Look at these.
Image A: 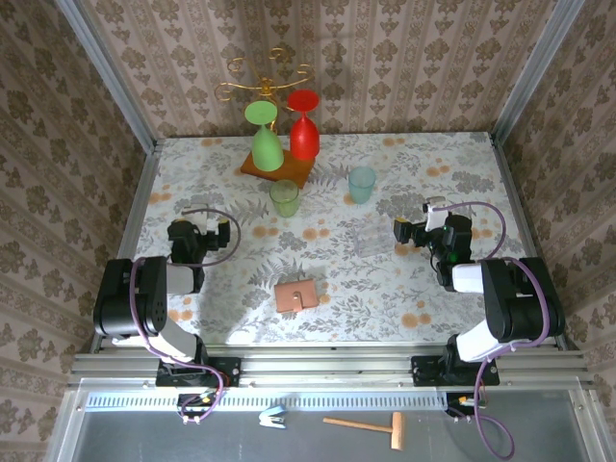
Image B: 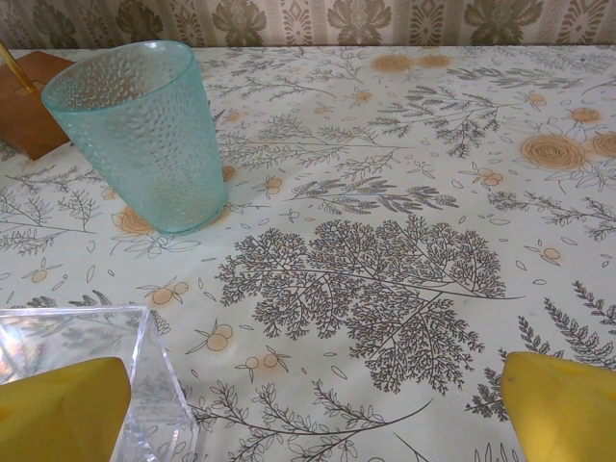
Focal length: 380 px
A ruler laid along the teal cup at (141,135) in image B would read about 109 millimeters.
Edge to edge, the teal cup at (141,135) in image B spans 66 millimeters.
